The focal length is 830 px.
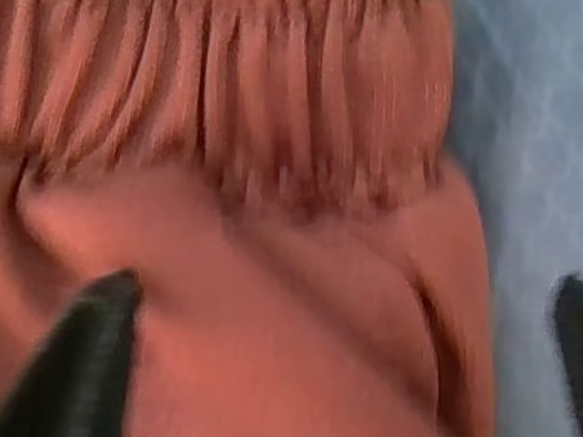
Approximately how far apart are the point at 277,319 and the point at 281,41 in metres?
0.05

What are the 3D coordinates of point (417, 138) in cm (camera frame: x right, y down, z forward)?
(2.1, -1.3, 14.5)

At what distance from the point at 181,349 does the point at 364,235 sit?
3.8 cm

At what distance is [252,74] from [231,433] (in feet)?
0.20

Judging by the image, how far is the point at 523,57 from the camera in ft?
0.50

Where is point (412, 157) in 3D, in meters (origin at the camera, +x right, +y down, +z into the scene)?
(0.021, -0.010, 0.145)

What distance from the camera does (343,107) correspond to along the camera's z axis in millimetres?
143

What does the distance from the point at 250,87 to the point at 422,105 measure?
0.097 ft

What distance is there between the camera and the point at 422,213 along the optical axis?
14.6 centimetres

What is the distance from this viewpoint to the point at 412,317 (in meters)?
0.14

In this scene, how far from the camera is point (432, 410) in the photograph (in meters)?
0.15

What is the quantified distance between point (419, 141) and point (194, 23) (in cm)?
4.3

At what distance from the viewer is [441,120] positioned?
5.75 inches

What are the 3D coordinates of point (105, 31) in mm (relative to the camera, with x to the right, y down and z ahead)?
(-32, -32, 148)

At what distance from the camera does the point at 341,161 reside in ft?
0.48

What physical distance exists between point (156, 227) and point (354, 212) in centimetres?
3.5

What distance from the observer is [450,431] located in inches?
5.86

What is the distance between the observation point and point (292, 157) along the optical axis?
0.485 feet
